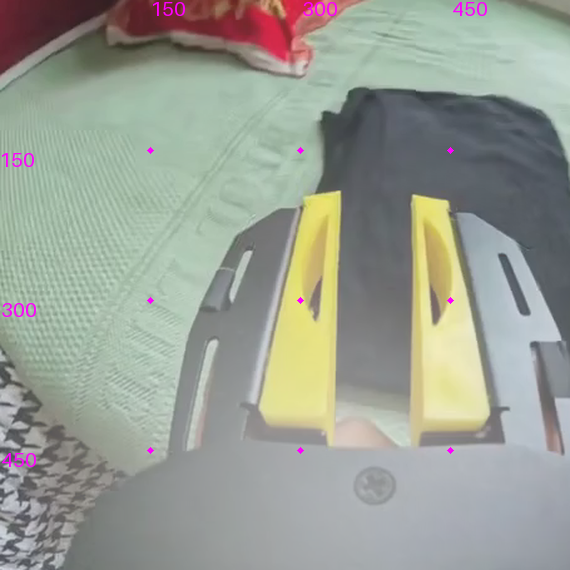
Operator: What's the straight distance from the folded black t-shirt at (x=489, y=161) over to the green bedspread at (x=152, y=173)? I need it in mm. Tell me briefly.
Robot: Around 331 mm, point to point.
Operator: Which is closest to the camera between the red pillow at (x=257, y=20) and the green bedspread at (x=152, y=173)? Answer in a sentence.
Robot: That's the green bedspread.
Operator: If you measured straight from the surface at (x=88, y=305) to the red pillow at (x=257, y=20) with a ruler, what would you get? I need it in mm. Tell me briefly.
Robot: Estimated: 430 mm.
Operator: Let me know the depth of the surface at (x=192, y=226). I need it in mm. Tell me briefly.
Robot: Roughly 293 mm from the viewpoint.
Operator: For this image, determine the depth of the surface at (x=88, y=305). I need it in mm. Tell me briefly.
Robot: Approximately 256 mm.
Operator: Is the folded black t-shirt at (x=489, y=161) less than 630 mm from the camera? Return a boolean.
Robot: true
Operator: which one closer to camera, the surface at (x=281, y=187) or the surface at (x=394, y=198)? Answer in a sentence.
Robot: The surface at (x=394, y=198) is closer.
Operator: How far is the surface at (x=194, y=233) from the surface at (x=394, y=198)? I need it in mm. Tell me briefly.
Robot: 165 mm or so.
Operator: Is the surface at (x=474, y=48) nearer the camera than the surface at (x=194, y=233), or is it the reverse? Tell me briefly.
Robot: The surface at (x=194, y=233), by the look of it.
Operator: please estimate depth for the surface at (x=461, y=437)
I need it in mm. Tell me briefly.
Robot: 62 mm from the camera.
